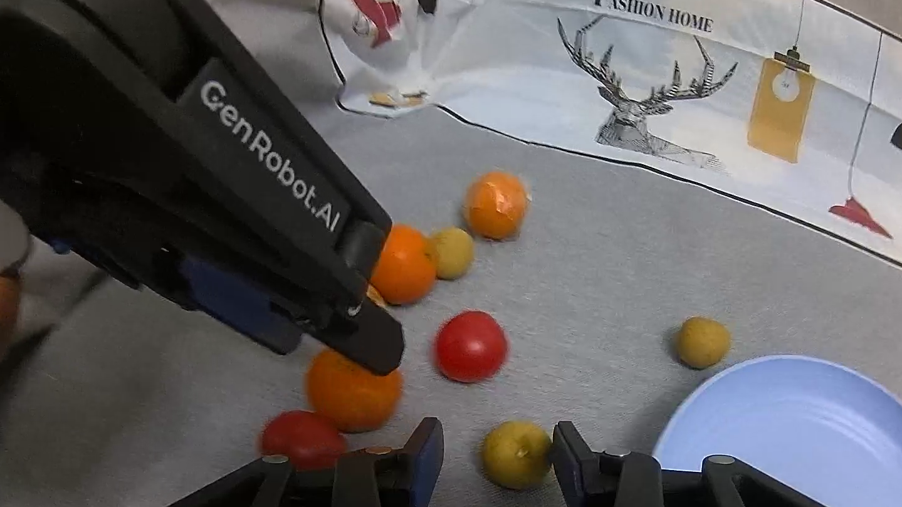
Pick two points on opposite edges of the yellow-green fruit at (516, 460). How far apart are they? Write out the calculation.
Actual size ≈ 2.6 cm
Opposite edges: (516, 420), (516, 489)
Apparent size = 489 - 420 = 69 px
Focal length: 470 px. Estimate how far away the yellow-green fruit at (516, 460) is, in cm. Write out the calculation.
Distance = focal length * actual size / apparent size = 470 * 2.6 / 69 = 17.7 cm
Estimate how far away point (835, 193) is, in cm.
37.2
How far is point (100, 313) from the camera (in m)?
0.204
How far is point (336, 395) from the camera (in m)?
0.169
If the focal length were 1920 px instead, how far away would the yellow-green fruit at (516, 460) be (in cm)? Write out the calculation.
Distance = focal length * actual size / apparent size = 1920 * 2.6 / 69 = 72.3 cm
